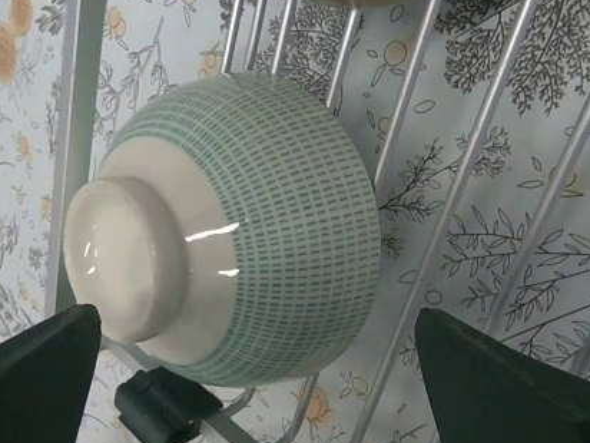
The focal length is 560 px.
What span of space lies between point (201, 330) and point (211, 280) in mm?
17

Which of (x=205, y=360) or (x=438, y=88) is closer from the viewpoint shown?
(x=205, y=360)

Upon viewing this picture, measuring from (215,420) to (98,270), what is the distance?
0.248 feet

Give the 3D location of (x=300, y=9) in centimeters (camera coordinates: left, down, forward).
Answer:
(-0.2, -8.5, 23.1)

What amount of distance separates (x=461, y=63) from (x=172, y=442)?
0.164m

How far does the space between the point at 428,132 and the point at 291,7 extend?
7.4 centimetres

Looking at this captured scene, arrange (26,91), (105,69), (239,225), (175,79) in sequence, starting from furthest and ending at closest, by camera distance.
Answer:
(26,91), (105,69), (175,79), (239,225)

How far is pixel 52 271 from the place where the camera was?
0.651 feet

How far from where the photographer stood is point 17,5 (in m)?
0.366

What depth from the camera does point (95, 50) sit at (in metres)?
0.175

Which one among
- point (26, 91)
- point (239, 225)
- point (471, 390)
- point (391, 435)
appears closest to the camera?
point (471, 390)

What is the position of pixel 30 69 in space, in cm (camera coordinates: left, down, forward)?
(17.6, -10.1, 36.8)

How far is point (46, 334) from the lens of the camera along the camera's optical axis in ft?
0.373

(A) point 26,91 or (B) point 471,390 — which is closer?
(B) point 471,390

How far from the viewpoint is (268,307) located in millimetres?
156

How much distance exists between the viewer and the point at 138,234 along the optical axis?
0.153 meters

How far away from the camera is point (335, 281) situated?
0.164 m

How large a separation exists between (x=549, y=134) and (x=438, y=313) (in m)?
0.080

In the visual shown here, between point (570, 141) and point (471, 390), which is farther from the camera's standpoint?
point (570, 141)

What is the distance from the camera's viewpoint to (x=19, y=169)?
40.0 centimetres

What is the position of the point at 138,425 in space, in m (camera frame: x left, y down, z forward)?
(0.057, 0.074, 0.197)

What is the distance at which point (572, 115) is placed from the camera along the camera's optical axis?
0.176 m
